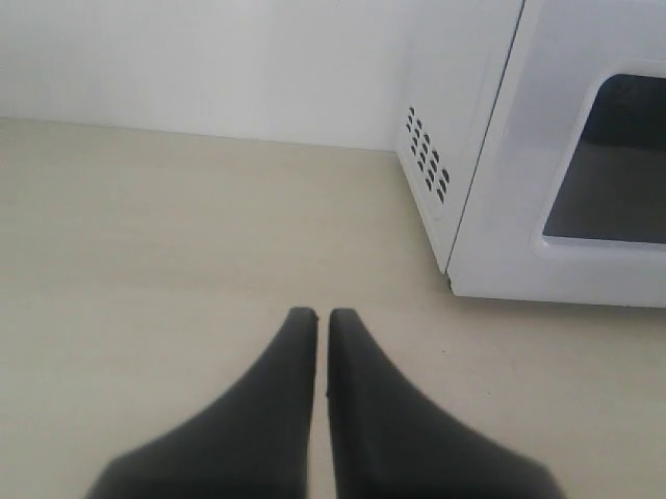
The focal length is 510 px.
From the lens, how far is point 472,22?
40.2 cm

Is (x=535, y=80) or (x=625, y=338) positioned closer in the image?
(x=535, y=80)

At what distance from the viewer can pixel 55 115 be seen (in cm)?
64.1

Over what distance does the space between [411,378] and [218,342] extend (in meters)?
0.139

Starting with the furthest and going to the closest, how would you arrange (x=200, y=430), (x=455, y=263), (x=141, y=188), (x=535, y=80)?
1. (x=141, y=188)
2. (x=455, y=263)
3. (x=535, y=80)
4. (x=200, y=430)

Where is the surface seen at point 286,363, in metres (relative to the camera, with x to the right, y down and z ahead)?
(-0.008, 0.024, 0.089)

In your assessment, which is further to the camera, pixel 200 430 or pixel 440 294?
pixel 440 294

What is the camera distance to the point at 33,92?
0.622 meters

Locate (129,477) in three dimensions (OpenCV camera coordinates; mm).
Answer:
(-20, 25, 52)

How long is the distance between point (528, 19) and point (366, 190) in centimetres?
29.8

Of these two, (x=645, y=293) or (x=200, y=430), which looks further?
(x=645, y=293)

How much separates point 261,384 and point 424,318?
344mm

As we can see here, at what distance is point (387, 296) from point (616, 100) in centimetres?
21.8

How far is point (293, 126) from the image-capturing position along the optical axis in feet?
2.156

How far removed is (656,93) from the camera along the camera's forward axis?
1.050 ft

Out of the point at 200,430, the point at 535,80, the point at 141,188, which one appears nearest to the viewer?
the point at 200,430

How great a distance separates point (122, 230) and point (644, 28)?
0.424 m

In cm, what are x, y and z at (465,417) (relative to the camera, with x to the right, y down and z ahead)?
(8.7, 12.4, 33.5)

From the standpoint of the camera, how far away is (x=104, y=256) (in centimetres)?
43.5

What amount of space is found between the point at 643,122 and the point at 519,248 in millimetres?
115

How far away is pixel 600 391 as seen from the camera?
0.366 metres

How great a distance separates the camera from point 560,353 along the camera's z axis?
0.393 meters

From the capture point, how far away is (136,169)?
0.567 m
